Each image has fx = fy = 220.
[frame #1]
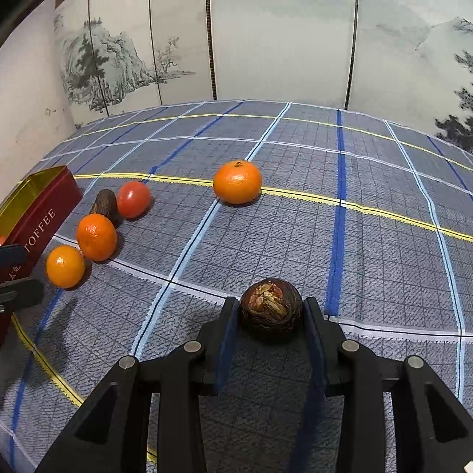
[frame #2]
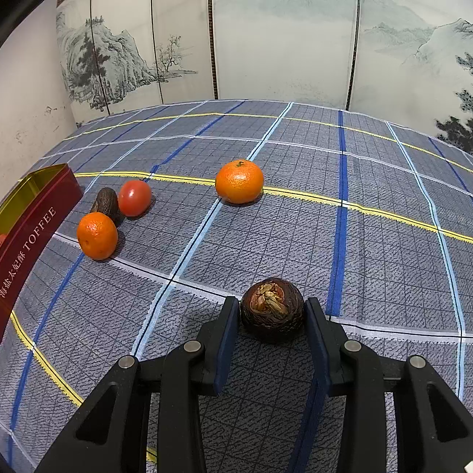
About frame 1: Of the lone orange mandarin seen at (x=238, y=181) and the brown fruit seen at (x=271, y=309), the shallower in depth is the brown fruit.
